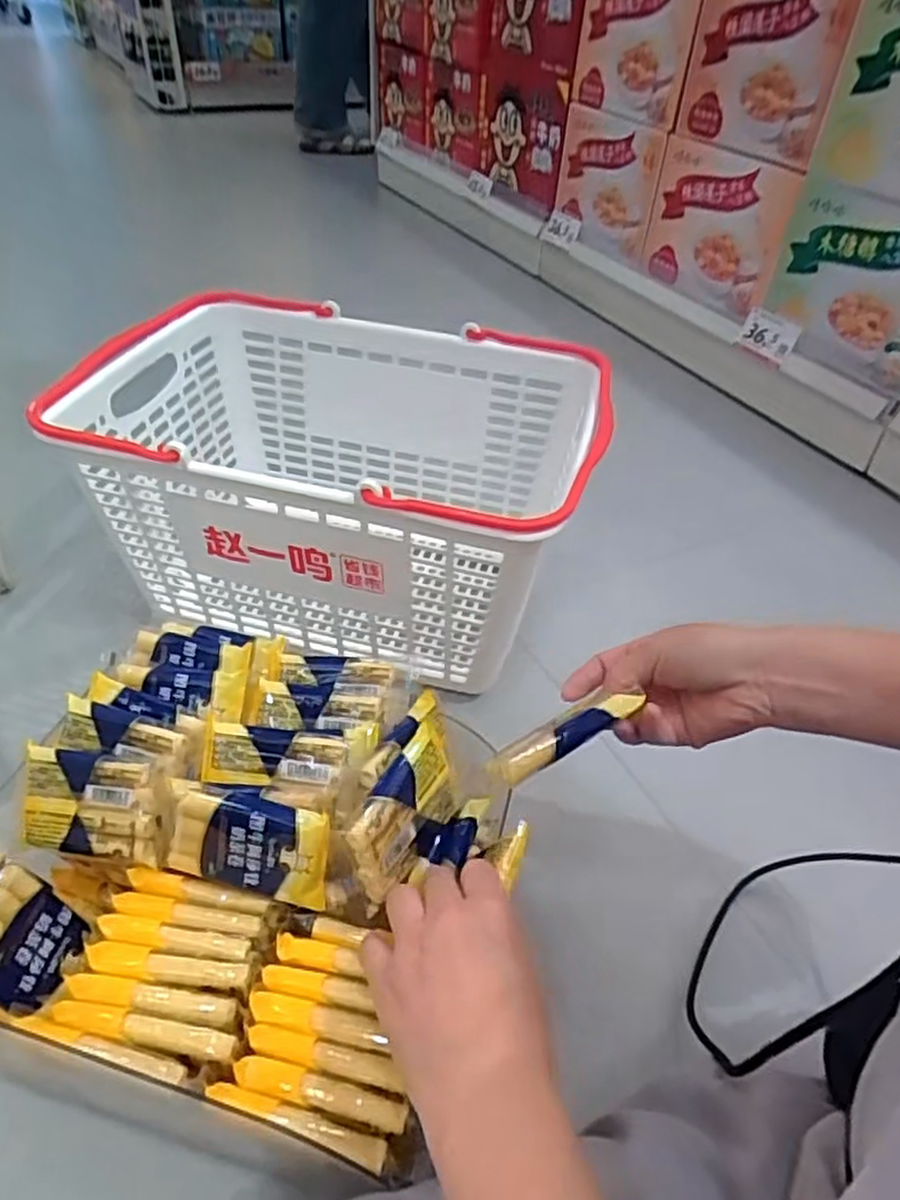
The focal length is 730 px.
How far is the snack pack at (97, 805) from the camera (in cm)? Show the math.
Opposite edges: (22, 807), (172, 807)
Physical size ≈ 8.8 cm
Size in pixels = 172 - 22 = 150 px
Distance = focal length · physical size / size in pixels = 730 · 8.8 / 150 = 42.8 cm
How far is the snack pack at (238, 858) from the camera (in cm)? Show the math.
Opposite edges: (173, 821), (327, 864)
Physical size ≈ 9.0 cm
Size in pixels = √((327 - 173)² + (864 - 821)²) = 160 px
Distance = focal length · physical size / size in pixels = 730 · 9.0 / 160 = 41.1 cm
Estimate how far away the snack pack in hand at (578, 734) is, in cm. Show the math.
Opposite edges: (499, 778), (640, 692)
Physical size ≈ 9.7 cm
Size in pixels = √((640 - 499)² + (778 - 692)²) = 165 px
Distance = focal length · physical size / size in pixels = 730 · 9.7 / 165 = 42.9 cm
